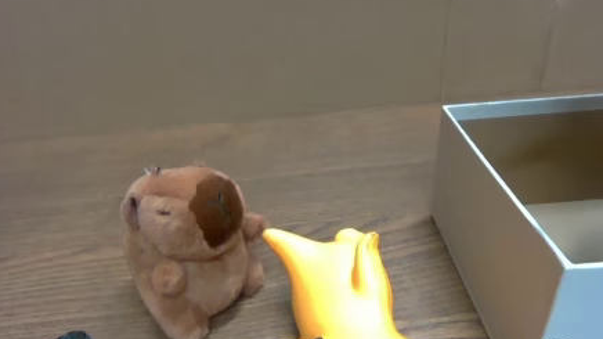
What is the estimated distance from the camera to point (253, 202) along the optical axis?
17.25 inches

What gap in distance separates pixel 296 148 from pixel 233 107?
0.407 feet

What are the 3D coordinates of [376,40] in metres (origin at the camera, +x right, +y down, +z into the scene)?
(0.096, -0.161, 0.572)

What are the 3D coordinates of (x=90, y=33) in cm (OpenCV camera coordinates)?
(-24.6, -15.8, 54.3)

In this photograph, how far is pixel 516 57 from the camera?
59.8 centimetres

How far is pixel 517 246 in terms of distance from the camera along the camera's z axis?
23.0cm

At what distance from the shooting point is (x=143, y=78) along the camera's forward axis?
57.4cm

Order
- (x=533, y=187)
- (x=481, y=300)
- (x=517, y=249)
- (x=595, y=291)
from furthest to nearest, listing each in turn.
(x=533, y=187)
(x=481, y=300)
(x=517, y=249)
(x=595, y=291)

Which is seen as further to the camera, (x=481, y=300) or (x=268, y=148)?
(x=268, y=148)

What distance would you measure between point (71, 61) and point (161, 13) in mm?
127

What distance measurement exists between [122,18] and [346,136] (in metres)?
0.294

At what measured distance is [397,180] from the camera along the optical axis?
453mm

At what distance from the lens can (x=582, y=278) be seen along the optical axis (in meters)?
0.188

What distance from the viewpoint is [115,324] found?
0.316m

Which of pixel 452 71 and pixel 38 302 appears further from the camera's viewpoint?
pixel 452 71

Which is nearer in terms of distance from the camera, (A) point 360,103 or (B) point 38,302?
(B) point 38,302

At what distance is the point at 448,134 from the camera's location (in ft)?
1.101

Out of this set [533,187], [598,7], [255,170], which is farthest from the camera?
[598,7]

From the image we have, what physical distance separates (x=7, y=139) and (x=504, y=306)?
0.625 m

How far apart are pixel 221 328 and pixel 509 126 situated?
0.266 meters

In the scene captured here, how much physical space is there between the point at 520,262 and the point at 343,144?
318 millimetres

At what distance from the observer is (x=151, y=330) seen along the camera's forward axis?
1.012 feet

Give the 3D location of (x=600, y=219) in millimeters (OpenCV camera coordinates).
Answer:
(257, 42, 370)
